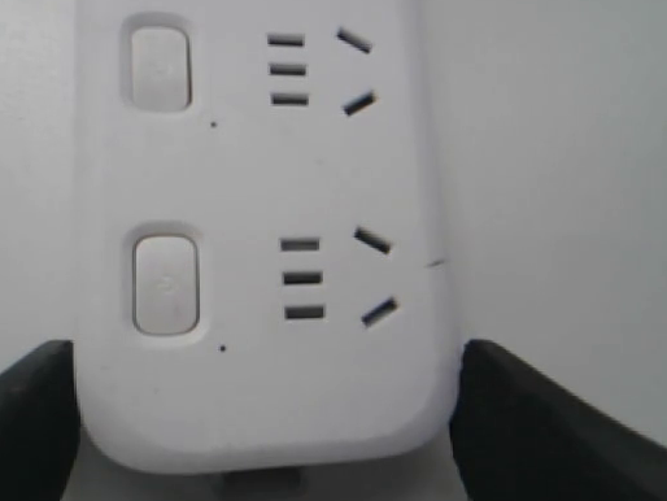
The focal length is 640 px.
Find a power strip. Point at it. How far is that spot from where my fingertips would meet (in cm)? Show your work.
Where the fingertips would meet: at (273, 412), depth ≈ 12.0 cm
Power strip: at (265, 322), depth ≈ 11.3 cm
Ahead = object depth − fingertip depth = 11.3 − 12.0 = -0.7 cm
Right of the fingertips ≈ -0.2 cm
Down from the fingertips ≈ -1.8 cm
Straight-line distance = √(ahead² + right² + down²) = √((-0.7)² + (-0.2)² + (-1.8)²) = 1.9 cm
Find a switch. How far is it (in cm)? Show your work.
Position in the image: (165, 258)
Edge pixels: (166, 236), (166, 334)
Size in the image = 334 − 236 = 98 px
Physical size ≈ 1.7 cm
Distance = focal length × physical size ÷ size in the image = 640 × 1.7 ÷ 98 = 11.1 cm
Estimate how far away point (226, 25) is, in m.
0.128
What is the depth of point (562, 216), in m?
0.163
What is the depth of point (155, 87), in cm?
12.3
